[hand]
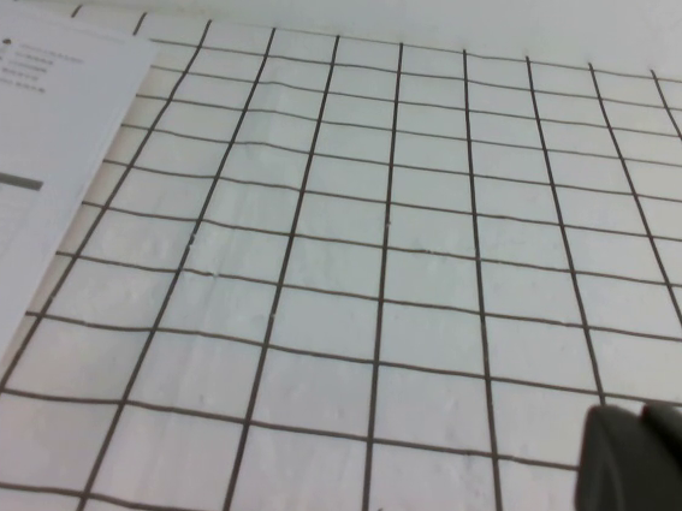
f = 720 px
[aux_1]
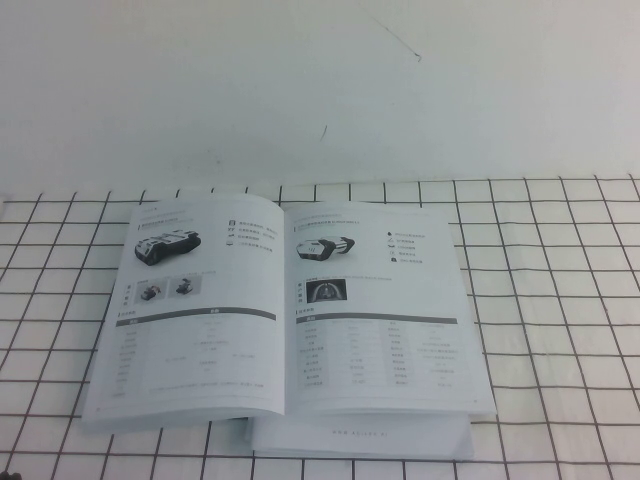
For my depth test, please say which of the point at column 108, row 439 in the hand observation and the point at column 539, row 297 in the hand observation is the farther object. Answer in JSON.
{"answer": "point at column 539, row 297 in the hand observation"}

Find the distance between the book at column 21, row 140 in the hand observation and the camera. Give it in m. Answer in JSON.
{"answer_m": 0.390}

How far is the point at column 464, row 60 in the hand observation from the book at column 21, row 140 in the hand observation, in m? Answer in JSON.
{"answer_m": 0.326}

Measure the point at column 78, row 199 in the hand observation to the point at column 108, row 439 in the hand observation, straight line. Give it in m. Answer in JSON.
{"answer_m": 0.144}

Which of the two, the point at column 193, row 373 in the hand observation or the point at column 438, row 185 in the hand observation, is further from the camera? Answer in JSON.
{"answer": "point at column 438, row 185 in the hand observation"}

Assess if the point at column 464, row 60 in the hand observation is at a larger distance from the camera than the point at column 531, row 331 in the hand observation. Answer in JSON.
{"answer": true}

